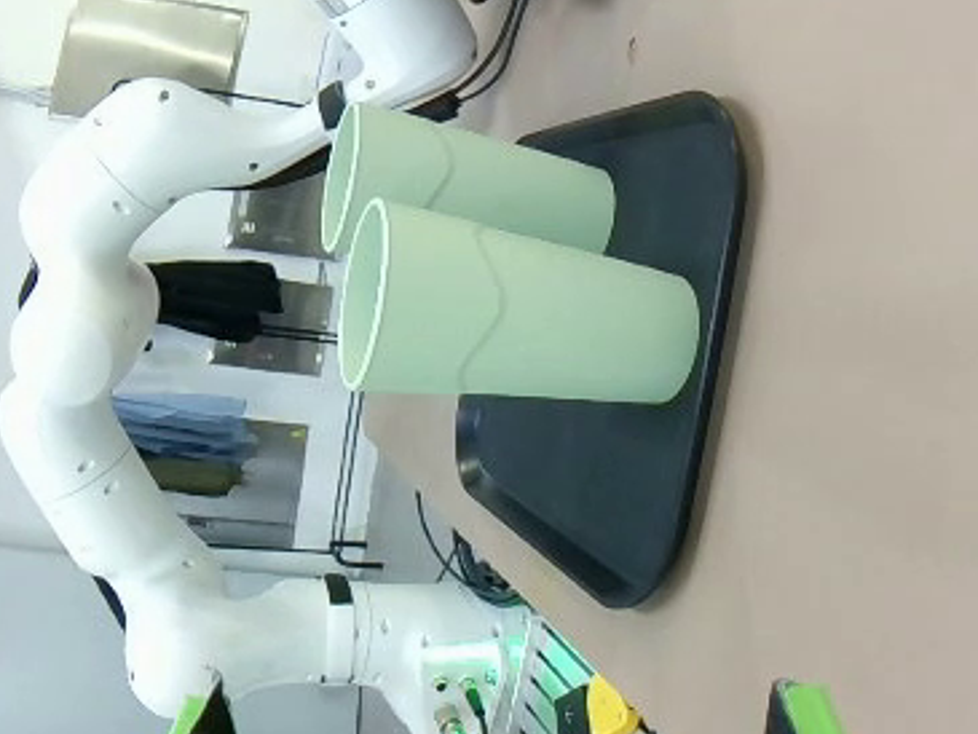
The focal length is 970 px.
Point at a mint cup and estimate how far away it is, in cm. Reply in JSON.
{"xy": [403, 159], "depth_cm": 49.0}
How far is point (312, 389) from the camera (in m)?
4.327
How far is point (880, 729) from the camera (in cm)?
31.4
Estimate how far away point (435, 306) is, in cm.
39.7
